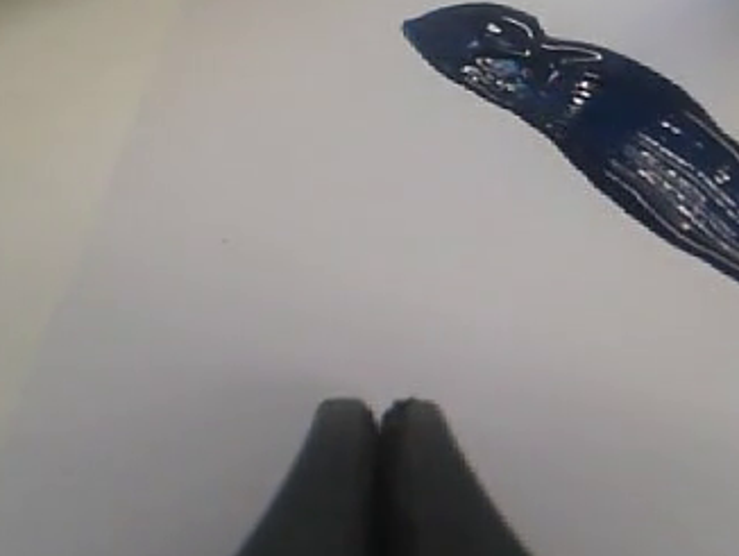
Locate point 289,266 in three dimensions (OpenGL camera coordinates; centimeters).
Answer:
(-1.1, 0.2, -14.7)

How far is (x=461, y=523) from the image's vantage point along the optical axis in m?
0.092

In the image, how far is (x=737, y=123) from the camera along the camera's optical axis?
167 mm

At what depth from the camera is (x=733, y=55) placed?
0.579ft

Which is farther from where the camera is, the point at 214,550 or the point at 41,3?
the point at 41,3

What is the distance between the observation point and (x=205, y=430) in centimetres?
13.3

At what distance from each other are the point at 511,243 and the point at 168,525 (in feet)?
0.191

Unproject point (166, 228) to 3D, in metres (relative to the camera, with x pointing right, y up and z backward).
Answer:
(-0.027, 0.007, -0.150)

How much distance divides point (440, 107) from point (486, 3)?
0.025m

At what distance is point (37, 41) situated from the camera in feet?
0.553

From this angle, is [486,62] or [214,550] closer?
[214,550]

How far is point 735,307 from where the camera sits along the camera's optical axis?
148 mm

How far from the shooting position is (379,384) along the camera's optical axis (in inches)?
5.44

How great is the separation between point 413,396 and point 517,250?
0.027 metres

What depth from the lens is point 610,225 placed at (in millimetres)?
155

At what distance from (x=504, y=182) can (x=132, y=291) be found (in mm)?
54

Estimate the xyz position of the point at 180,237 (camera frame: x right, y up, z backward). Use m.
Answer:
(-0.025, 0.005, -0.149)

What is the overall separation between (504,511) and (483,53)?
75 mm

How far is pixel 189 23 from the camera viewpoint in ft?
0.568
